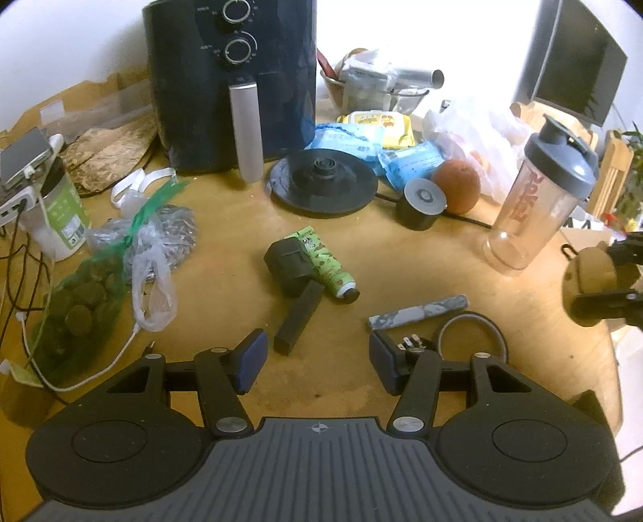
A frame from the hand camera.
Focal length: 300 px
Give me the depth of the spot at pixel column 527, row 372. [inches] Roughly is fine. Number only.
9
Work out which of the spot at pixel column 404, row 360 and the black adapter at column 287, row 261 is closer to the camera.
spot at pixel column 404, row 360
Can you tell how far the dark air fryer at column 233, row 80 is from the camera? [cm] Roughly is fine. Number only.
29
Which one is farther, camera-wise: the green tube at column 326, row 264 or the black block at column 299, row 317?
green tube
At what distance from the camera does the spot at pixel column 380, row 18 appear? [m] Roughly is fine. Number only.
0.53
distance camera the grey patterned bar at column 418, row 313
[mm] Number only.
262
